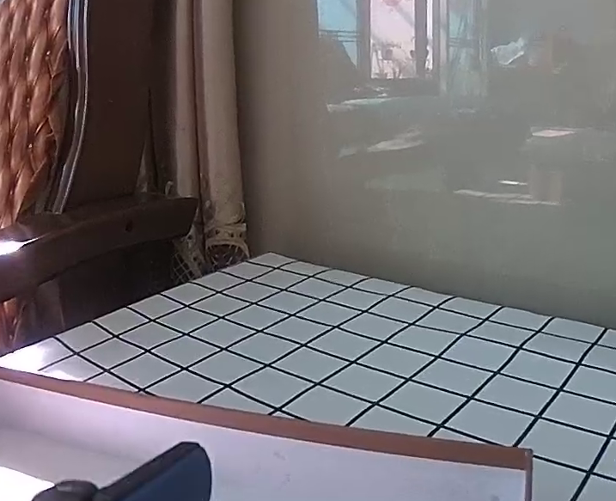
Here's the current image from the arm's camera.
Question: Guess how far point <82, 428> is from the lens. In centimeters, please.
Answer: 34.2

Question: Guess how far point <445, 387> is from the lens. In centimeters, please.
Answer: 40.7

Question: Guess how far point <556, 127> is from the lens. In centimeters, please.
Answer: 49.8

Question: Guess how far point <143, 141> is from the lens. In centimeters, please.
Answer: 70.1

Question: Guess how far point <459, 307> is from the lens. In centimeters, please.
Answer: 53.2

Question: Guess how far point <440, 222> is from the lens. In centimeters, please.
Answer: 59.4

